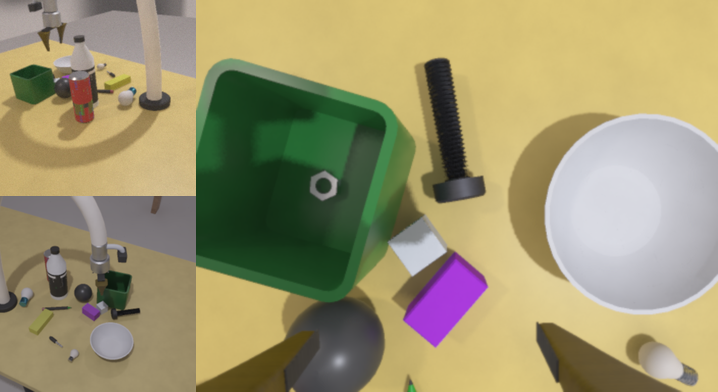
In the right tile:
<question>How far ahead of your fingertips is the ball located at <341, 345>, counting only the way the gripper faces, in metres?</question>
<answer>0.079</answer>
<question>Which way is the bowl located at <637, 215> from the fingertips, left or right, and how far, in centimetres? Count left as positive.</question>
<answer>-15.5</answer>
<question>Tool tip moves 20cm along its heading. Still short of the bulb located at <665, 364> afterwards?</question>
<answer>No.</answer>
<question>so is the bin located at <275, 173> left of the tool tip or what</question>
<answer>Yes.</answer>
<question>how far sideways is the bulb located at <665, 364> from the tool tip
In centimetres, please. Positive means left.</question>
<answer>-16.5</answer>
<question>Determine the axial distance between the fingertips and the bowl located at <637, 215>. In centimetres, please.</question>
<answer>14.1</answer>
